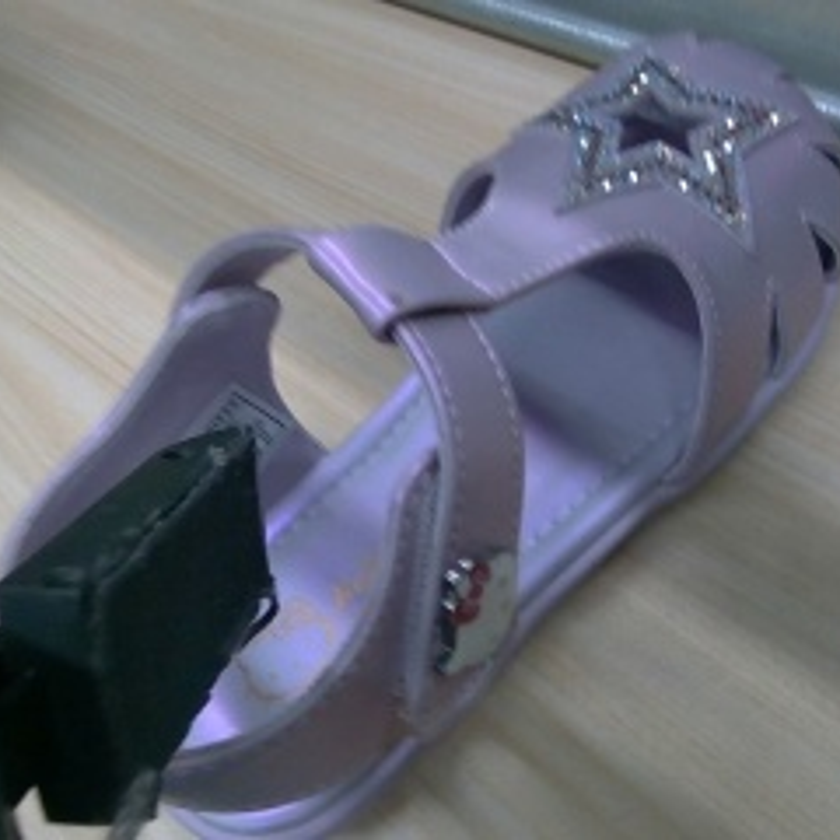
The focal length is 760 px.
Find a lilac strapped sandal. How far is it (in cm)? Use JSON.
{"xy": [607, 306], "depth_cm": 15.1}
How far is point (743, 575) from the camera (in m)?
0.139
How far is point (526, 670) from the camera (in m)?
0.138
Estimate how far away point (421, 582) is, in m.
0.094
